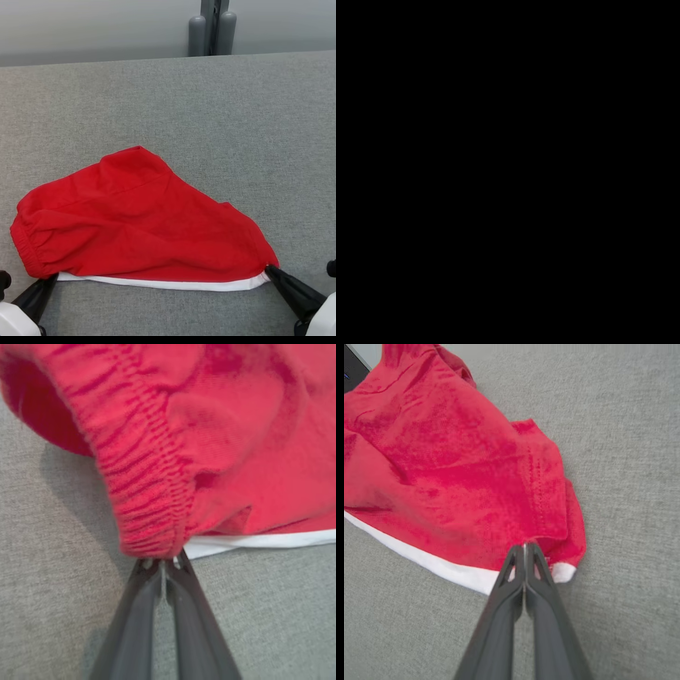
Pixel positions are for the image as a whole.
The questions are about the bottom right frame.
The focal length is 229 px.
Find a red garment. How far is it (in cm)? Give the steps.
Location: (433, 475)
Edge pixels: (391, 548), (478, 390)
Size in pixels = sqrt((478 - 391)**2 + (548 - 390)**2) = 180 px
Actual size ~ 13.0 cm
Depth = focal length * actual size / size in pixels = 229 * 13.0 / 180 = 16.5 cm
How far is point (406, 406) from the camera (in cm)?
16.7
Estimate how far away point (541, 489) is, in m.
0.120
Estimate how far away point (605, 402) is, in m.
0.147
